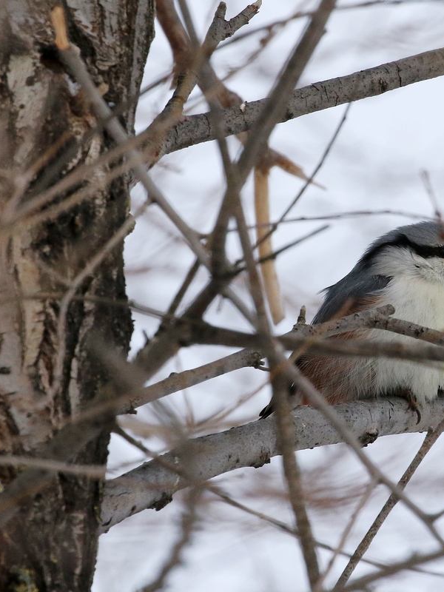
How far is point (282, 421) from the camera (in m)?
3.522
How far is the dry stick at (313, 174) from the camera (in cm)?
547.3
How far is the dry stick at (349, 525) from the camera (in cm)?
419.8
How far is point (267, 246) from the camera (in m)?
6.030
